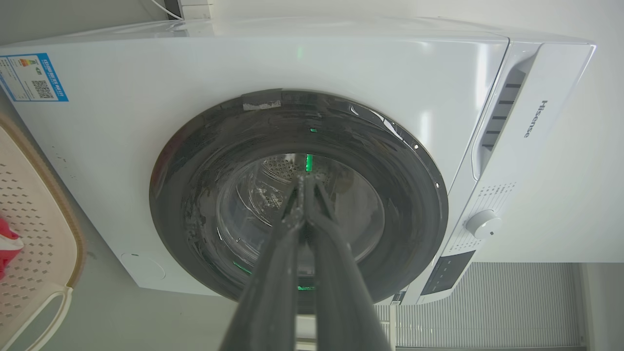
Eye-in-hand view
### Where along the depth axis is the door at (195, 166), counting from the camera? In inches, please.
13.9 in.

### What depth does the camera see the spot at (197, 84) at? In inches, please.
12.4 in.

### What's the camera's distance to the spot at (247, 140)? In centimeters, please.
32.9 cm.

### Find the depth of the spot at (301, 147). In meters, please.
0.339 m.

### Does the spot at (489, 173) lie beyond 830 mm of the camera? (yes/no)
No.

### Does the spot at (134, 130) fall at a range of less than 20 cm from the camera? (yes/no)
No.

